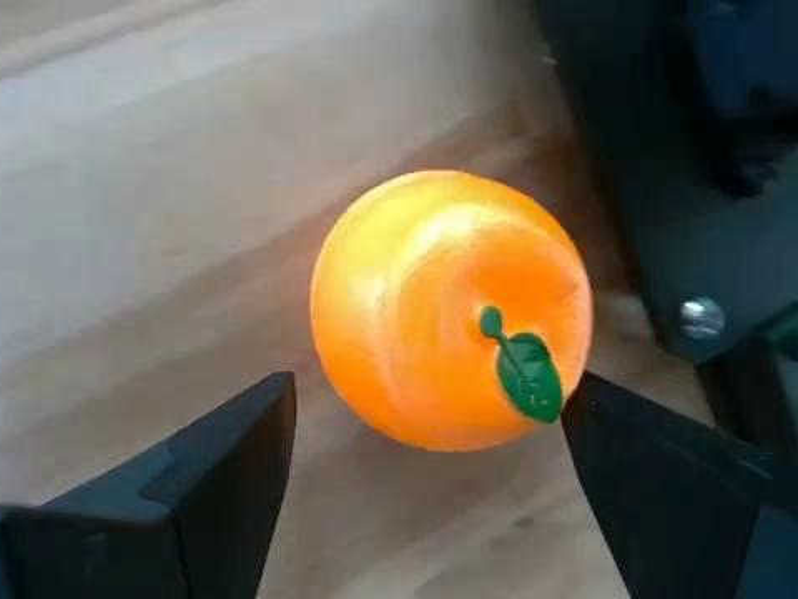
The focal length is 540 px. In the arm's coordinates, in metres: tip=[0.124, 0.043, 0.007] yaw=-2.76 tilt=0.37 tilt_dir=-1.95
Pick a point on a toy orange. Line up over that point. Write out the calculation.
Toy orange: pixel (453, 293)
Going straight down, the gripper lands at: (436, 394)
Error right in the picture ≈ -0.007 m (measured parallel to the ground, though from here the point appears right of the landing spot)
Error up in the picture ≈ 0.022 m
Picture right, in the arm's axes = (cos(yaw), sin(yaw)) = (cos(-2.76), sin(-2.76)) = (-0.928, -0.372)
Picture up, in the arm's axes = (-sin(yaw), cos(yaw)) = (0.372, -0.928)
Move = error right × picture right + error up × picture up = -0.007 × (-0.928, -0.372) + 0.022 × (0.372, -0.928) = (0.015, -0.018) m
New position = tip + move = (0.124, 0.043) + (0.015, -0.018) = (0.139, 0.025) m
Length of the move = √(0.015² + (-0.018)²) = 0.023 m
Lined up before the move (within 0.02 m)? 0.023 ≥ 0.02, so no
